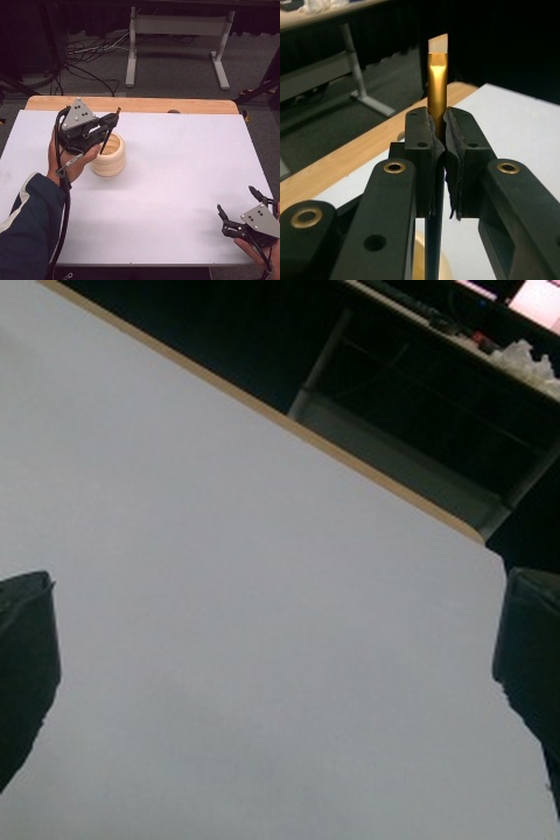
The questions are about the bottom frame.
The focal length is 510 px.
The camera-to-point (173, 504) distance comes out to 28.1 cm.
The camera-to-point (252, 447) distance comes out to 39.6 cm.
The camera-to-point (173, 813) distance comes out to 15.1 cm.
